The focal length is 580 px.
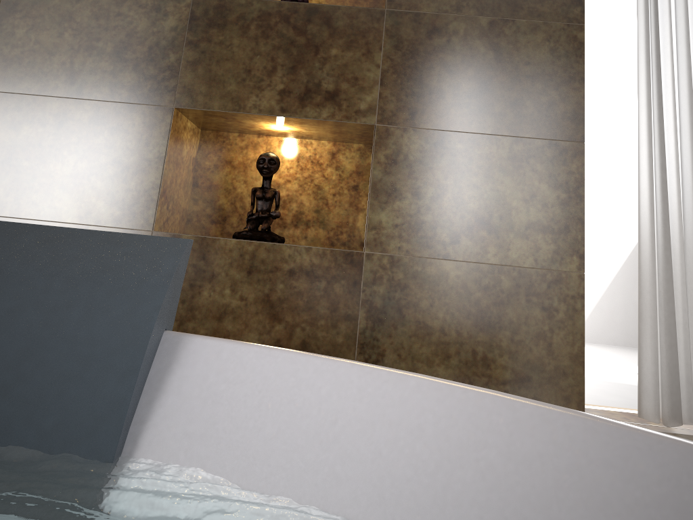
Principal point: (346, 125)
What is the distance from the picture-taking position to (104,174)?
5.43 feet

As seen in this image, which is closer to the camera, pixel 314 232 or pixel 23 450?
pixel 23 450

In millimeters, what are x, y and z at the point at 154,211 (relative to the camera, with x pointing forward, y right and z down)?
(1627, -534, 240)

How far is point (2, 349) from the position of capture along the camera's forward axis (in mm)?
714

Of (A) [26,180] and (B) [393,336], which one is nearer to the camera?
(B) [393,336]

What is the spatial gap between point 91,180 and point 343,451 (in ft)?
4.24

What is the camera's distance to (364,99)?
169cm

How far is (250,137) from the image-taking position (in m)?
1.96

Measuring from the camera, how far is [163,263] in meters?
0.80

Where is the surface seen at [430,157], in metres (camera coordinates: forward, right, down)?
(1.64, 0.23, 0.09)

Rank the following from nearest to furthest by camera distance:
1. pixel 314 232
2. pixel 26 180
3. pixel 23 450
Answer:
1. pixel 23 450
2. pixel 26 180
3. pixel 314 232

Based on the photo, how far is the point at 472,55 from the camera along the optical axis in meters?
1.71

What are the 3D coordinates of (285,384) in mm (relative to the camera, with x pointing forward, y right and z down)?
(671, -69, 297)

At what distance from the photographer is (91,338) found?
722 millimetres

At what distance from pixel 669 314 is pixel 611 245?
2.72m

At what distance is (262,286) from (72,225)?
560mm

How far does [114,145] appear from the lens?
65.9 inches

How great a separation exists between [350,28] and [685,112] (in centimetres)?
96

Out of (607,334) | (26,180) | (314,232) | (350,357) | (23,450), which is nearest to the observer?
(23,450)

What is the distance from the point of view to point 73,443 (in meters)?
0.65

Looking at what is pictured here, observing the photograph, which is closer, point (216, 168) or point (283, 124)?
point (283, 124)

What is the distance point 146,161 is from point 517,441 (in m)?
1.36

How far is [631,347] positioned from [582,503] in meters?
3.92
